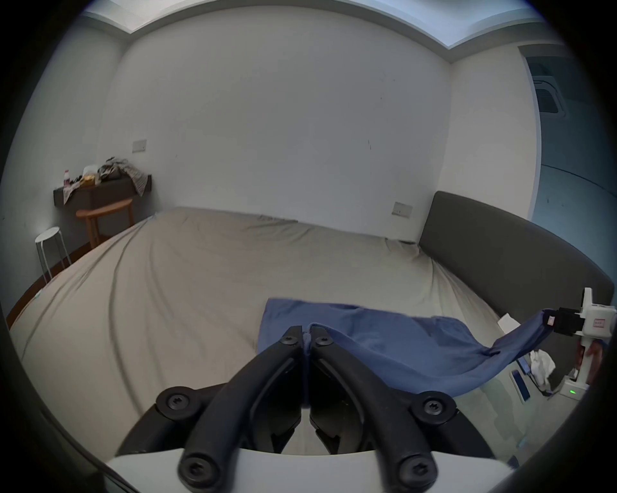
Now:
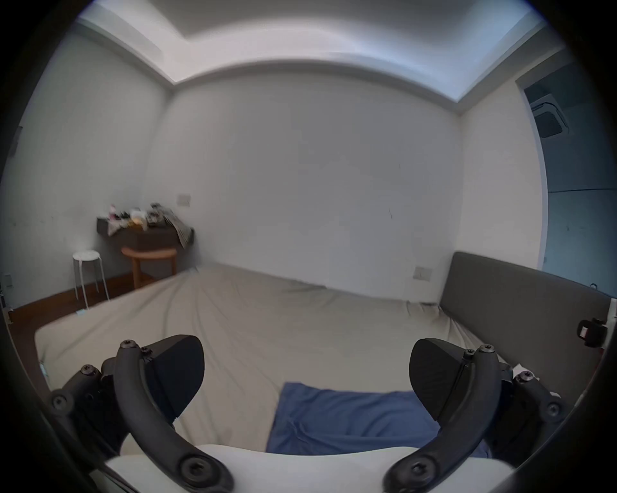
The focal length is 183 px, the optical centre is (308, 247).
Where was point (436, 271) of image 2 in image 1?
[416, 209]
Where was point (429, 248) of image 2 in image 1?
[410, 184]
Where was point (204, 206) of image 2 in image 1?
[161, 147]
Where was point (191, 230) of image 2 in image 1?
[148, 176]
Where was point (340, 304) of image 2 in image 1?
[314, 238]
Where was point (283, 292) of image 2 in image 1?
[249, 228]
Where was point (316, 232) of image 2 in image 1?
[284, 161]
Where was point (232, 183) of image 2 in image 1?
[190, 116]
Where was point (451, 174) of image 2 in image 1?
[436, 113]
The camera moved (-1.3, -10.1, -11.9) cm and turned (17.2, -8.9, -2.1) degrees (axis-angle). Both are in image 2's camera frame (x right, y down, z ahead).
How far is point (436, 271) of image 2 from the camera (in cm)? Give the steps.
Same point in image 1: (416, 209)
Lens distortion: too large to triangulate
Estimated depth ~ 129.0 cm
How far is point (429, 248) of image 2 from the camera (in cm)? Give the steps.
Same point in image 1: (410, 184)
Lens distortion: too large to triangulate
Estimated depth ~ 127.9 cm
